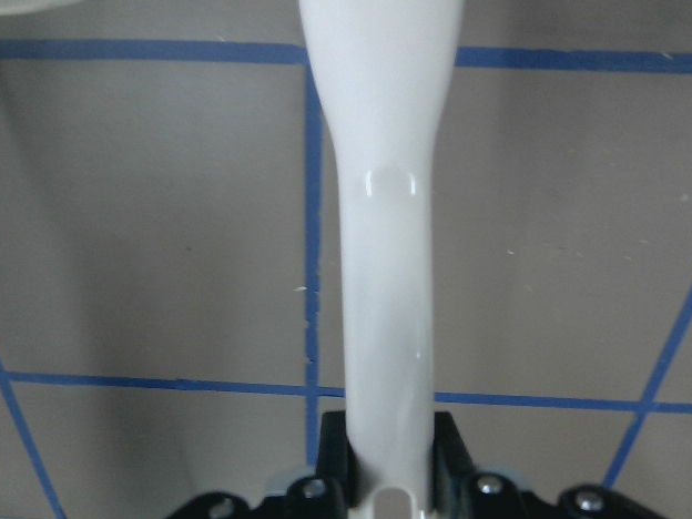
lens-to-surface at [382, 199] distance (centimeters) = 11.8
distance the surface at [22, 60] to the surface at [672, 414] (centimeters) = 47.9
range to the surface at [302, 287] (centimeters) = 33.5
closest to lens, the surface at [22, 60] or the surface at [93, 339] = surface at [22, 60]
est. distance the surface at [491, 264] to the surface at [382, 199] (centimeters) = 21.8
the surface at [672, 414] distance from viewpoint (centimeters) = 37.8
the surface at [356, 53] depth (from camera) (centimeters) = 11.2
depth reading for the surface at [491, 264] (centimeters) = 32.0
